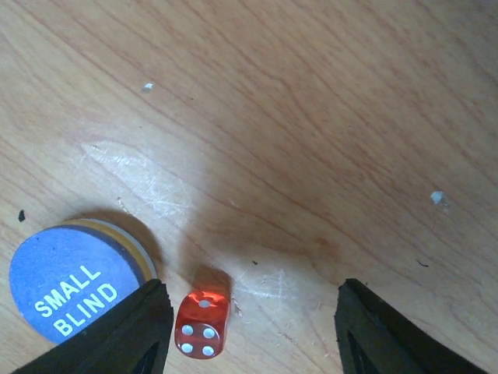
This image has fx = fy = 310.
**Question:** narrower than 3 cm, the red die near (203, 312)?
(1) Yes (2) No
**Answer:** 1

